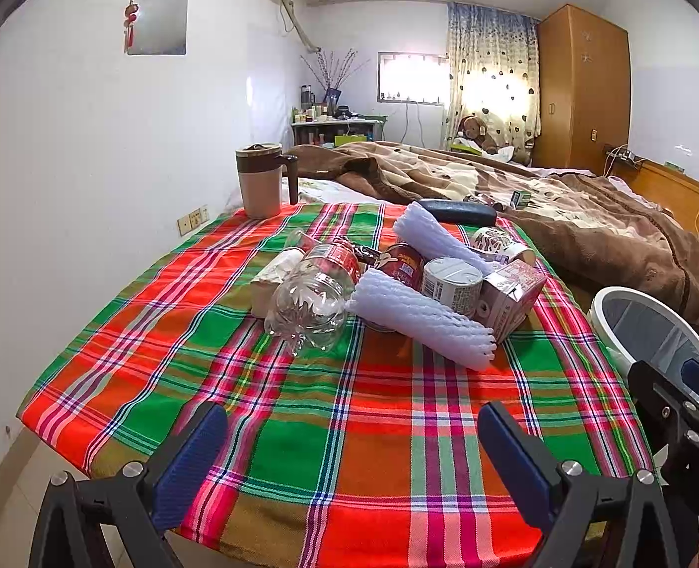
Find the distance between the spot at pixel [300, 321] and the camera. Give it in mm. Looks like 214 mm.
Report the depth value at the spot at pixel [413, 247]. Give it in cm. It's roughly 28.4 cm from the lens.
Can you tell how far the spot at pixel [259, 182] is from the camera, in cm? Roughly 50.9 cm.
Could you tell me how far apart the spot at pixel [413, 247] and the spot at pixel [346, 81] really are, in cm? Just about 282.7 cm.
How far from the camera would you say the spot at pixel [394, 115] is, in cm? It's about 251.9 cm away.
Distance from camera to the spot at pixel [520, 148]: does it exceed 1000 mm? Yes
